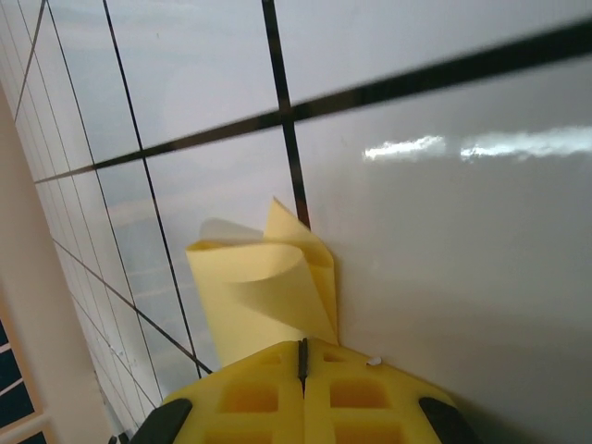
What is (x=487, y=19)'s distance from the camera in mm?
45

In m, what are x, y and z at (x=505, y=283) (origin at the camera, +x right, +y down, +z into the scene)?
(0.030, 0.008, 0.052)

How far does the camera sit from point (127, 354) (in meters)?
0.344

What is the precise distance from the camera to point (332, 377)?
7.0 centimetres

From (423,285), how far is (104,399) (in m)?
0.826

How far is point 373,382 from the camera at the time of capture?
69mm

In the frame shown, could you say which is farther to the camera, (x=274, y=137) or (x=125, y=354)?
(x=125, y=354)

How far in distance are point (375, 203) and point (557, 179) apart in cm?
2.8

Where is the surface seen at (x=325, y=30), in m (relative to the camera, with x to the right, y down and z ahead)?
(0.005, -0.035, 0.064)

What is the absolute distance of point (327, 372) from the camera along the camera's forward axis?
72mm

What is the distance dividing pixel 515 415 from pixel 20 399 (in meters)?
0.870

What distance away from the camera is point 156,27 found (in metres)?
0.113

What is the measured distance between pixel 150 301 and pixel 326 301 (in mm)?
163

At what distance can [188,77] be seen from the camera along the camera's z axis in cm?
10.6

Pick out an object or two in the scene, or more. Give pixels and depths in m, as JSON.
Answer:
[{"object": "paper", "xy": [263, 296], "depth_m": 0.098}]

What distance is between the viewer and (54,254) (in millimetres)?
669

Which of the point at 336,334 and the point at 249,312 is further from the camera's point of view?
the point at 249,312

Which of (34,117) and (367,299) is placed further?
(34,117)
